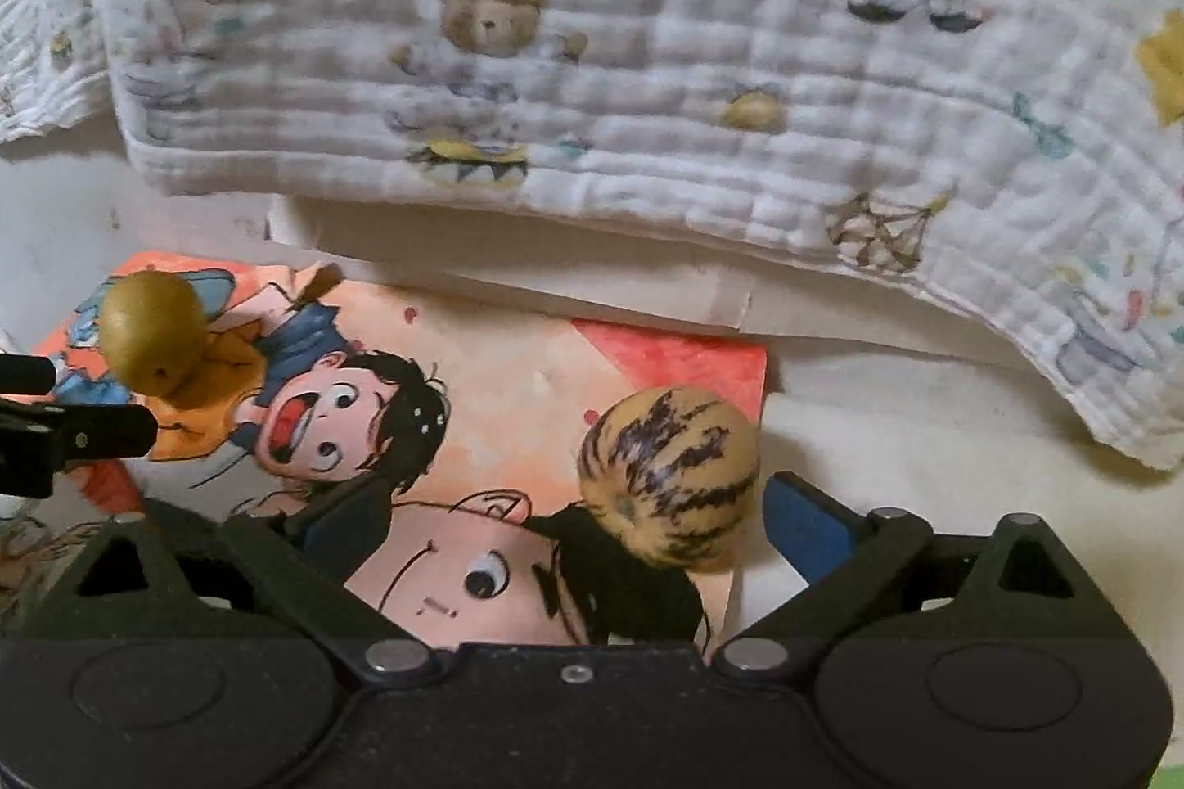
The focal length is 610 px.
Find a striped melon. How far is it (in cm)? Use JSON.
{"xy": [668, 463], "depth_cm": 15.3}
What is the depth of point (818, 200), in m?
0.162
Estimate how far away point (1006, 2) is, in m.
0.109
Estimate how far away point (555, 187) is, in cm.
18.0
